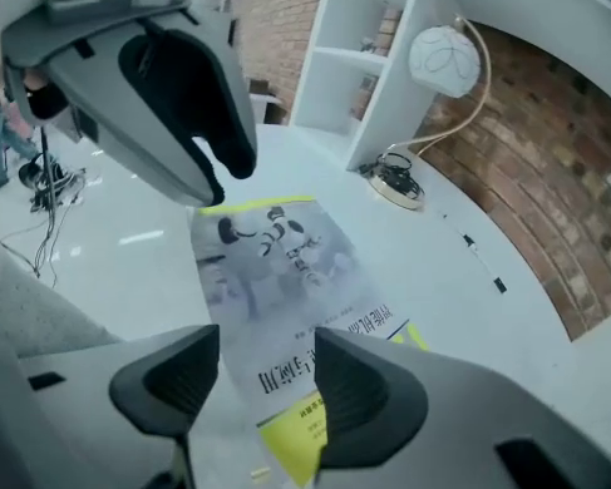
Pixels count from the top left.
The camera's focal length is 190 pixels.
Input: What's the camera depth reading for the surface at 171,304? Use inches.
Output: 5.2
Input: What distance is the surface at 119,310 from the camera at? Use inches.
Output: 4.3
Input: At what distance from the camera does the surface at 368,169 appear? Use inches.
Output: 17.0
Input: Which is nearest the camera out of the surface at 231,154 and the surface at 102,252?
Output: surface at 231,154
Input: Would you say the surface at 330,238 lies more than 6.4 inches from where the camera is?
Output: Yes.
Input: the depth at the surface at 371,168? Use inches.
Output: 16.7
Input: Taking depth into account, what's the distance between the surface at 330,238 and the surface at 119,310? Use inches.
Output: 9.3
Input: Calculate the distance from the surface at 231,154 to the surface at 102,252. Use inches.
Output: 7.0
